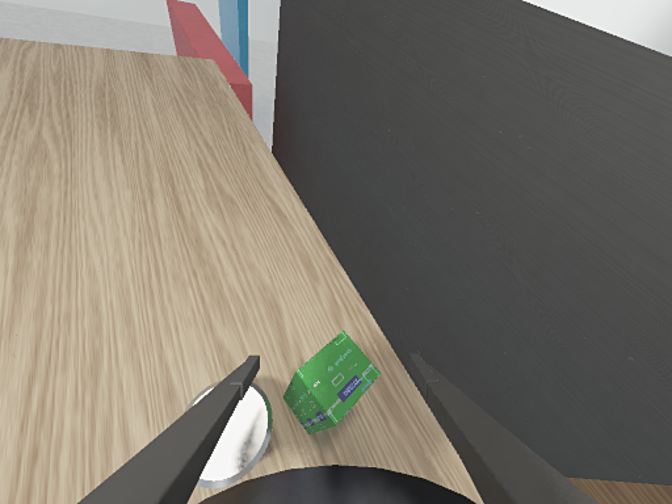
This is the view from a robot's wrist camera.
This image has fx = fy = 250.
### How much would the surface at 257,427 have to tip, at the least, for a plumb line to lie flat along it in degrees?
90

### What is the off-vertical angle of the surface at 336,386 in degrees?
90

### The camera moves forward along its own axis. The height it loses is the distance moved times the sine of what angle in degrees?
49

